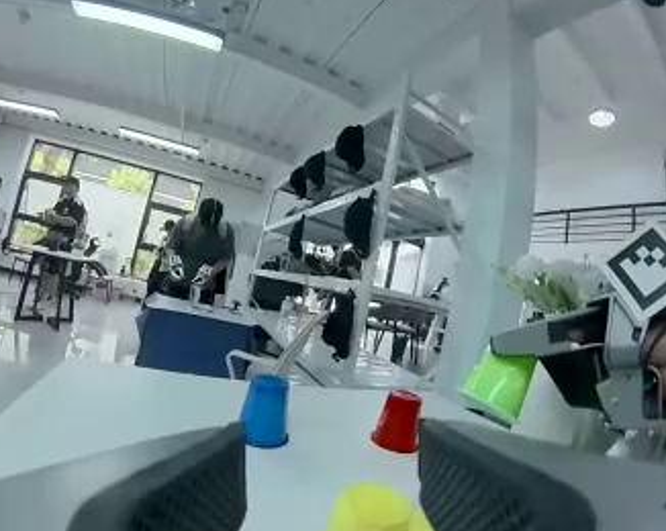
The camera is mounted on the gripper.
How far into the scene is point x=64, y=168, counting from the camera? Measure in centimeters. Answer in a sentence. From the viewpoint of this photo, point x=64, y=168 is 381 cm away.
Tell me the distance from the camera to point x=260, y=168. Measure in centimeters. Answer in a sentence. The depth at point x=260, y=168 is 474 cm.
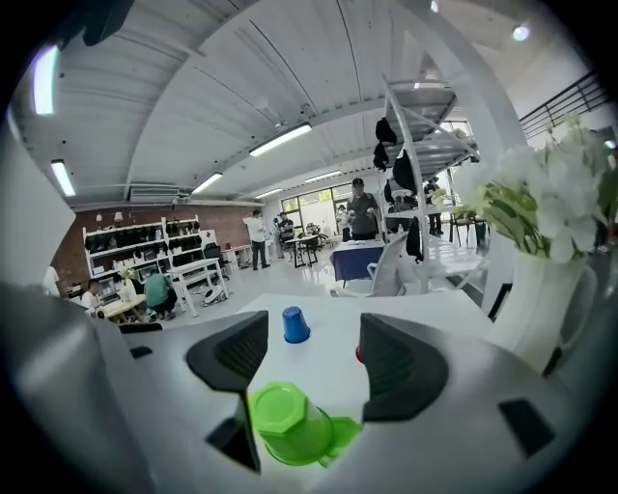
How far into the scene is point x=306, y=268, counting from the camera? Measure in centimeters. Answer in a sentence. From the viewpoint of this photo, point x=306, y=268 is 366 cm away.
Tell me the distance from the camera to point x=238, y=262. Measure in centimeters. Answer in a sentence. The depth at point x=238, y=262 is 525 cm.
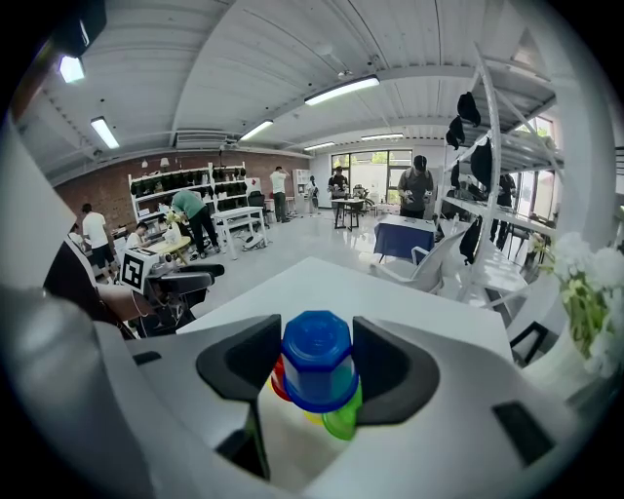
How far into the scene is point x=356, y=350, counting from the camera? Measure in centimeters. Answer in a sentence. From the viewpoint of this photo, point x=356, y=350 is 8 cm away.
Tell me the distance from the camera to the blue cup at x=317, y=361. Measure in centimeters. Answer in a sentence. The depth at the blue cup at x=317, y=361 is 8 cm.
